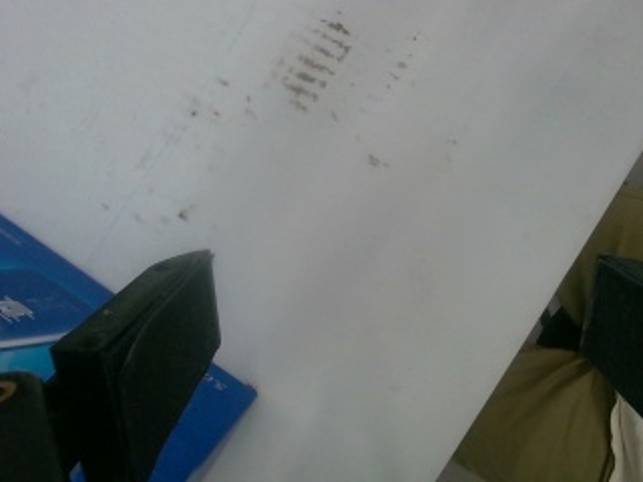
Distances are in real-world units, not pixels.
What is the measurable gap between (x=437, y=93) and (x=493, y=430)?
0.340m

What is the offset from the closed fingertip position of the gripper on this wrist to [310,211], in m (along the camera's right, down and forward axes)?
(-0.026, -0.029, 0.207)

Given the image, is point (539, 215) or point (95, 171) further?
point (95, 171)

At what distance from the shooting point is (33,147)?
1.116 feet

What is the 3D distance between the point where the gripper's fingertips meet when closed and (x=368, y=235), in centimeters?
20.4

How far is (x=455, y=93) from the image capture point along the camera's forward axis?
0.316 metres

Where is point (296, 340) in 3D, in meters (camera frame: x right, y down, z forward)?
(-0.017, 0.071, 0.315)

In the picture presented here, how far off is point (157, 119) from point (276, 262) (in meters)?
0.138

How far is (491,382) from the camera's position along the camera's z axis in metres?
0.303

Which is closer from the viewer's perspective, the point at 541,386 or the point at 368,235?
the point at 368,235

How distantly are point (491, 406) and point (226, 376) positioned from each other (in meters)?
0.289

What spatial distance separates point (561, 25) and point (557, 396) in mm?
350

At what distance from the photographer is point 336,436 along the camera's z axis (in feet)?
1.014

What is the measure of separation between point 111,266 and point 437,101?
0.877 ft

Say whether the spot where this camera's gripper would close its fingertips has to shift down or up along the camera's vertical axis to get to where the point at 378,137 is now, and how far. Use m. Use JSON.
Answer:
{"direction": "up", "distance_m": 0.084}

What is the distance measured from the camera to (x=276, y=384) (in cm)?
31.5

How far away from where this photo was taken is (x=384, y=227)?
31.5 centimetres

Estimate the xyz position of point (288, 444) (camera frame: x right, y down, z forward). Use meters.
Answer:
(-0.023, 0.145, 0.311)

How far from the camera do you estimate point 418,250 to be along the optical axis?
312 mm

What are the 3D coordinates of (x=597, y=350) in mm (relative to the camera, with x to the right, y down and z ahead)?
(58, 23, 86)

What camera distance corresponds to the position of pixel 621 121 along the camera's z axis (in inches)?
12.00

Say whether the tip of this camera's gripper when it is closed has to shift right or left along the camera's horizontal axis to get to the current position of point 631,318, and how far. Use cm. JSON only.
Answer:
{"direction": "right", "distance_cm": 3.9}

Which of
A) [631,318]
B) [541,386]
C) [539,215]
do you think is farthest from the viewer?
[541,386]

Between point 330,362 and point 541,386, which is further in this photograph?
point 541,386

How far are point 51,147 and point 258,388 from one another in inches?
9.25

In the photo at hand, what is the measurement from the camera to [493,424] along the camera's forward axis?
436mm

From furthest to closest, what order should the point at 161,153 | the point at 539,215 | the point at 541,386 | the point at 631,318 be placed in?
the point at 541,386 → the point at 161,153 → the point at 539,215 → the point at 631,318
